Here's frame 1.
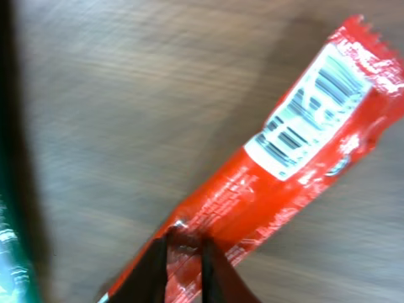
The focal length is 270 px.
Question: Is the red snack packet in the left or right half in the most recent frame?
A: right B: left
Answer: A: right

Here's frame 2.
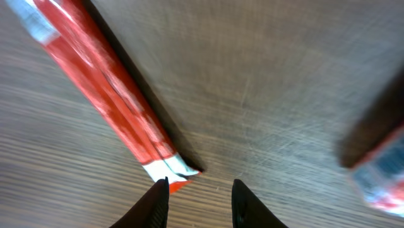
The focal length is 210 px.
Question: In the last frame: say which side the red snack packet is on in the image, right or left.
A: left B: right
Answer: A: left

